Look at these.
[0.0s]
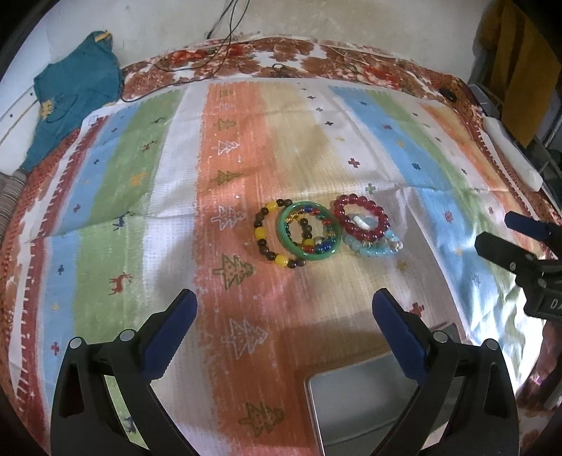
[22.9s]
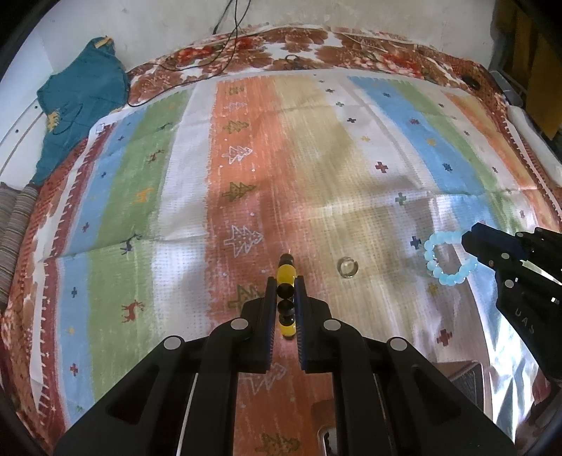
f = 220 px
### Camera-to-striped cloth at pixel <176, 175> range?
26.8 centimeters

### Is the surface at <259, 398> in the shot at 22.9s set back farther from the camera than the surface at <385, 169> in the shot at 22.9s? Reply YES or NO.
NO

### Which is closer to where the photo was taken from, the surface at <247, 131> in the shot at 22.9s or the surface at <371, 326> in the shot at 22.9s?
the surface at <371, 326> in the shot at 22.9s

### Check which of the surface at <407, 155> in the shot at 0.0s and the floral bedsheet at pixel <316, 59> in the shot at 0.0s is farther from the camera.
the floral bedsheet at pixel <316, 59> in the shot at 0.0s

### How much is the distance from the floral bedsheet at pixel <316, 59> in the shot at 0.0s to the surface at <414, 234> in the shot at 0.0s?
66.2 centimeters

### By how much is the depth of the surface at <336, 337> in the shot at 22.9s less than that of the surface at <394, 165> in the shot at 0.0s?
25.5 centimeters

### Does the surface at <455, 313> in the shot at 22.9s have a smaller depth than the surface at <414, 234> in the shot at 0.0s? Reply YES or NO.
YES

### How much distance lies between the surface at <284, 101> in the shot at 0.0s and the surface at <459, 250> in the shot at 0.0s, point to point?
43.4 centimeters

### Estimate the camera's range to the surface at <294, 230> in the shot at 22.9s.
22.8 centimeters

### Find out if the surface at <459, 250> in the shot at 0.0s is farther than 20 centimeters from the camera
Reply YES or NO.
YES

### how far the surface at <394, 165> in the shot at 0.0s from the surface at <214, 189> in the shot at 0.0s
28.7 centimeters

